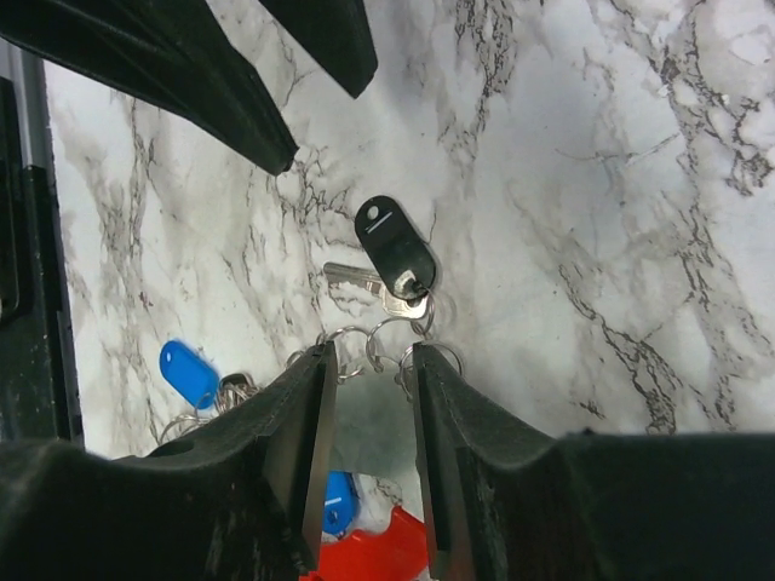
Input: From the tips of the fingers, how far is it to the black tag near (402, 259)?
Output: 0.055 m
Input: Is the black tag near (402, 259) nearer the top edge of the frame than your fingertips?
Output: yes
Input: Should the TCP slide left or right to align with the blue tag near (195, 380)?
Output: left
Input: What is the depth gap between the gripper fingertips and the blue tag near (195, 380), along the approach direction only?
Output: 0.041 m
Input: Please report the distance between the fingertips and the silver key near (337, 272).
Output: 0.068 m
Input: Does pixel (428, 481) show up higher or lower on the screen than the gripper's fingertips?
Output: lower
